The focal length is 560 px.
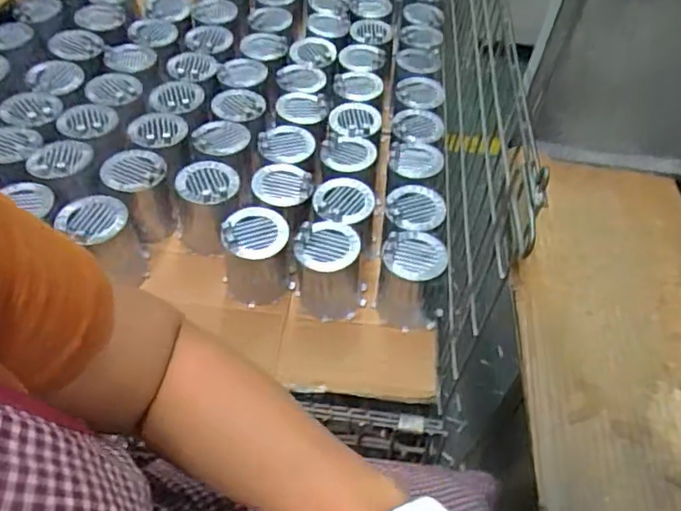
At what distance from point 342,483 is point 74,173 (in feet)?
2.20

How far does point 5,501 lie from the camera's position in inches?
8.36

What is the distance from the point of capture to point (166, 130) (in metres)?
0.88

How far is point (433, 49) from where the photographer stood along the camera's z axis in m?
1.04

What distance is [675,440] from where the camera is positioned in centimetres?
40.9

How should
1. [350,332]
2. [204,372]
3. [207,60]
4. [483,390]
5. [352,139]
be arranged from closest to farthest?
[204,372] → [350,332] → [352,139] → [207,60] → [483,390]

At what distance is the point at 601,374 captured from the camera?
442mm

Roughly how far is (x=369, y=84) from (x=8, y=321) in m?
0.81

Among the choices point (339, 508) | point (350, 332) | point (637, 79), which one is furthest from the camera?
point (350, 332)

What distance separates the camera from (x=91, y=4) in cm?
111.1

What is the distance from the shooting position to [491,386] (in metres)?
1.30

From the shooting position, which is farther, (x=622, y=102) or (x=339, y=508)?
(x=622, y=102)

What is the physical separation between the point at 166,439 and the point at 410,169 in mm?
597

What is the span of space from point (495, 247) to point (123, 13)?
0.89 meters

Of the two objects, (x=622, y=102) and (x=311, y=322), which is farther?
(x=311, y=322)

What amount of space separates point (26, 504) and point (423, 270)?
547mm

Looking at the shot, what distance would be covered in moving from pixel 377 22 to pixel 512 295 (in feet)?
2.45

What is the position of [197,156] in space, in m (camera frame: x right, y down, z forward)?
(-0.214, -0.148, 0.855)

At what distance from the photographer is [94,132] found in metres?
0.86

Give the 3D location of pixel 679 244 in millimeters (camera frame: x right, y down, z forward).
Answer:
(340, -11, 544)

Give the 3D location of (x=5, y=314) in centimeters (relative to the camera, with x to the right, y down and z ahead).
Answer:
(-14.3, 2.5, 24.8)

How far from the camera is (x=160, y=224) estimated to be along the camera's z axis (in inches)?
33.60
